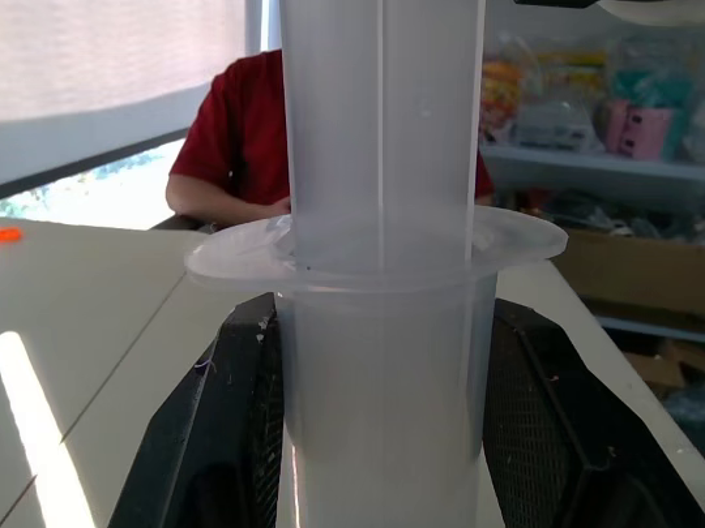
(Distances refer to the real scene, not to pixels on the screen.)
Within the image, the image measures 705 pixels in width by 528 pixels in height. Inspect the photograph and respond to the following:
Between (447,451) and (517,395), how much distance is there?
0.020 metres

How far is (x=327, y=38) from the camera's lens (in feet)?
0.242

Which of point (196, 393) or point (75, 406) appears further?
point (75, 406)

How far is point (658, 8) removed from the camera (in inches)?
5.39

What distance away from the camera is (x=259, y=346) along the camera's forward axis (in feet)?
0.253

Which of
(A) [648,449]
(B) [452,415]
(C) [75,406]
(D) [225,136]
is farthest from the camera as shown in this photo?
(D) [225,136]

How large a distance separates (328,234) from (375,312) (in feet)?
0.046

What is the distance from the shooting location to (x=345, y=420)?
8.6 centimetres

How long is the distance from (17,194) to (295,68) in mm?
1179

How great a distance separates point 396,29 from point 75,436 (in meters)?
0.315

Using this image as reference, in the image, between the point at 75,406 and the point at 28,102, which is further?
the point at 28,102

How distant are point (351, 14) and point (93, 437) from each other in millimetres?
307

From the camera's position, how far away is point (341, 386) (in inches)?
3.31

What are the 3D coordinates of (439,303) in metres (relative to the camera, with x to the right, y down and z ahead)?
(0.013, 0.006, 0.079)

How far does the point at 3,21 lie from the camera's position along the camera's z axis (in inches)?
36.03

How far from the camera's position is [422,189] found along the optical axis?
0.078m

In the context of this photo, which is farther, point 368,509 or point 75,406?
point 75,406

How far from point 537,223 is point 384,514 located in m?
0.060

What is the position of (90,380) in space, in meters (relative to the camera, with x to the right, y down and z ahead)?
(-0.181, 0.080, 0.345)

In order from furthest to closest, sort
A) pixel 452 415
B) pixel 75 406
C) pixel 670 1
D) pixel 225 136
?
pixel 225 136, pixel 75 406, pixel 670 1, pixel 452 415

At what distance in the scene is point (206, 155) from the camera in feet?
3.289

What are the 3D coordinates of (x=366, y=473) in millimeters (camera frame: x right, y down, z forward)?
(2, 36, 87)

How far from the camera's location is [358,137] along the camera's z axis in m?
0.076
